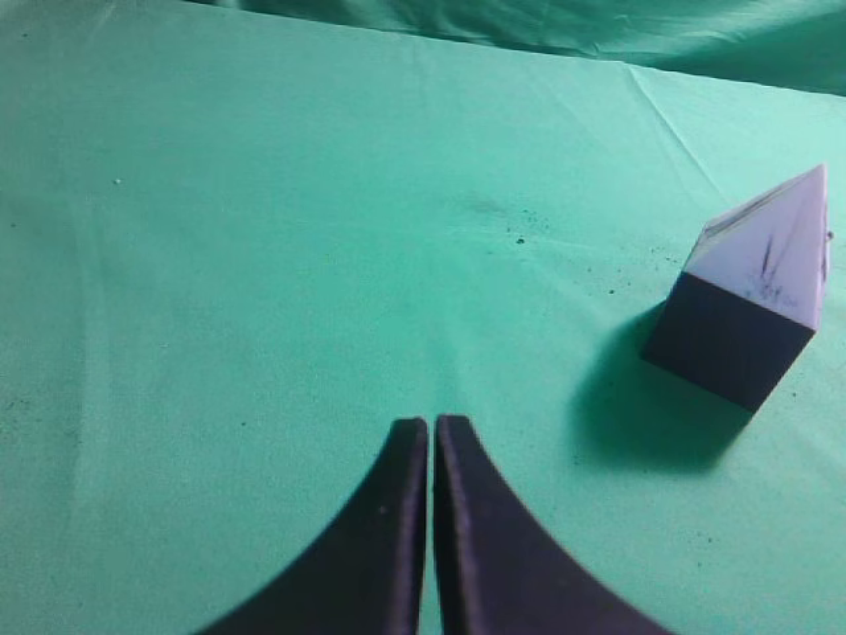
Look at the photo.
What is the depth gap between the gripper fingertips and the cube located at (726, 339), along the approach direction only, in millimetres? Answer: Approx. 189 millimetres.
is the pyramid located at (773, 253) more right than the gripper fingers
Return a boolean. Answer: True
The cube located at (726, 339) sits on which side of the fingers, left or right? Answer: Right!
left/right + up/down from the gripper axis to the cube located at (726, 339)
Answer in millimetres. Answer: 144 millimetres right; 61 millimetres down.
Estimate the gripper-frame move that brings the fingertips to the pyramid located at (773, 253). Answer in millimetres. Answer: 166 millimetres right; 22 millimetres down; 204 millimetres forward.
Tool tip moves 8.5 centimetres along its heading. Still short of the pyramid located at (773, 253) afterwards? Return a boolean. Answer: True
